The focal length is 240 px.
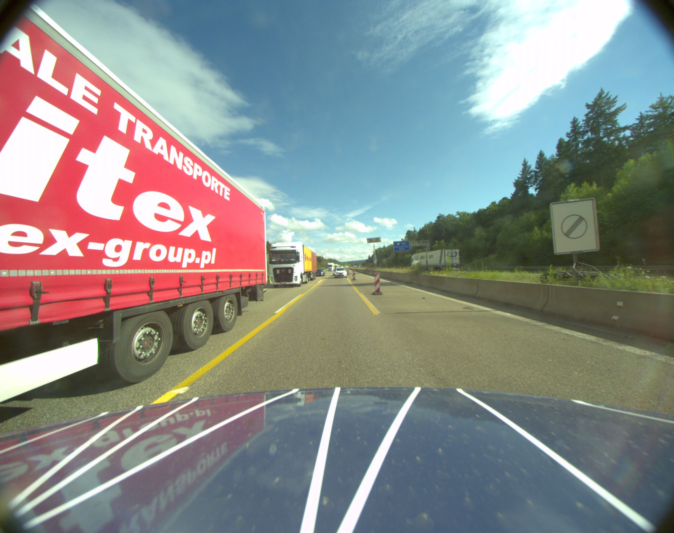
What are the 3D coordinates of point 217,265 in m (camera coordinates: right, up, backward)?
(-2.74, 0.08, -5.39)

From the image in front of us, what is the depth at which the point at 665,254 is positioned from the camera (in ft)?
67.7

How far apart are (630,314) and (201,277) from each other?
9.00 m

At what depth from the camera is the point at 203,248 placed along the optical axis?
4860 millimetres

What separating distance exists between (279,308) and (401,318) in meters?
5.25

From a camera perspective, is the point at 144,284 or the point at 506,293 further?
the point at 506,293

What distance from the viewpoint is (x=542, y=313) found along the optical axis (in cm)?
709

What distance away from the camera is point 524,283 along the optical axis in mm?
8694

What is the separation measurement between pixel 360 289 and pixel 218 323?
12236mm

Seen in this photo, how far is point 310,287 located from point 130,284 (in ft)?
54.5

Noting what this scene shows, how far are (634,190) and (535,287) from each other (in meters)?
25.5

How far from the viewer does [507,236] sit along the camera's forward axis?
4170 cm

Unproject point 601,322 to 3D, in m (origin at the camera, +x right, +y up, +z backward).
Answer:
(6.06, -1.23, -5.45)

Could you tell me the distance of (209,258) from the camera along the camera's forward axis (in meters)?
5.03

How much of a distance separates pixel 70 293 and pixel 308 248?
75.2 ft

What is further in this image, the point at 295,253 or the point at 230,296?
the point at 295,253

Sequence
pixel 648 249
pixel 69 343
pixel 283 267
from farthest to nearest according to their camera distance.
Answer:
pixel 648 249 → pixel 283 267 → pixel 69 343

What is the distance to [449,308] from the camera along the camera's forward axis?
876 centimetres

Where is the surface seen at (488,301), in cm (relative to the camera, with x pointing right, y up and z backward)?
(611, -131, -964)

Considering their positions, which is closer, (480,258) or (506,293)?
(506,293)

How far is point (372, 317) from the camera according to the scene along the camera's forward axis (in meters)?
7.69

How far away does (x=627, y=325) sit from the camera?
502 cm

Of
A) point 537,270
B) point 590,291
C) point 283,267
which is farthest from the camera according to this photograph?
point 537,270
